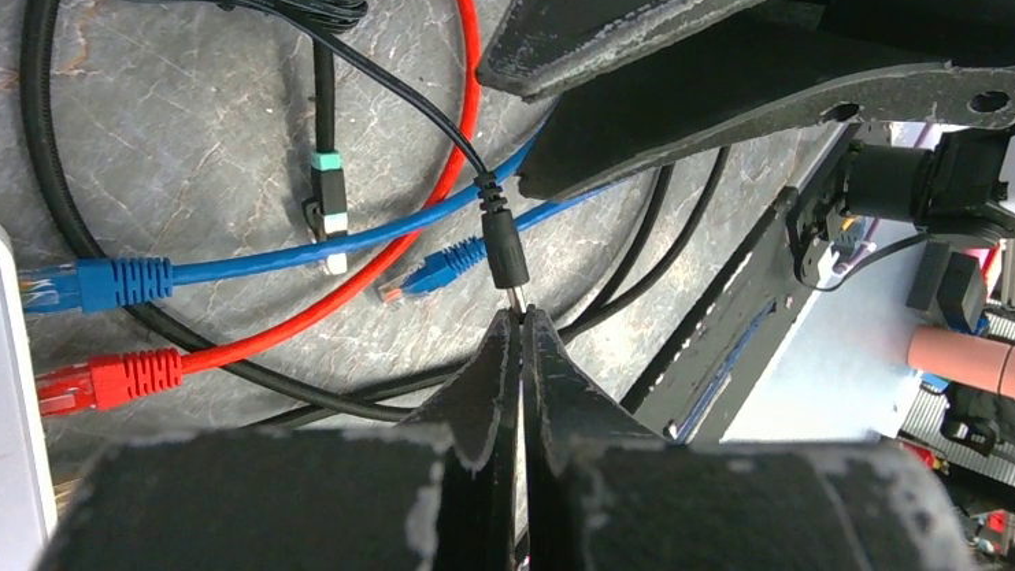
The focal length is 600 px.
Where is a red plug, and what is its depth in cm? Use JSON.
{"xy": [111, 379], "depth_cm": 16.2}
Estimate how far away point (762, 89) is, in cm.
13.7
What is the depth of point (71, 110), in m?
0.159
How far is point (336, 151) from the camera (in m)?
0.200
